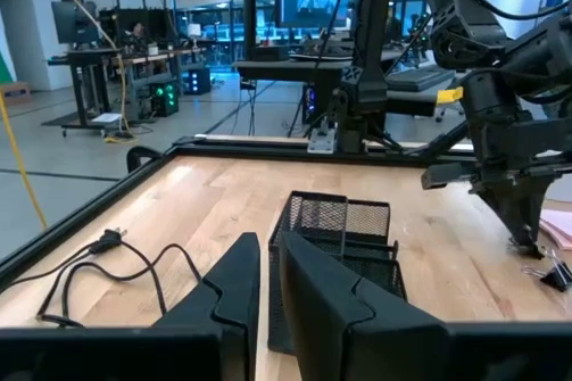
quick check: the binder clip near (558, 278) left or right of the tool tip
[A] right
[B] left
A
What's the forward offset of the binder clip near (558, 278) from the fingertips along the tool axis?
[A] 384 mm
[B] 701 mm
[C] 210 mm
C
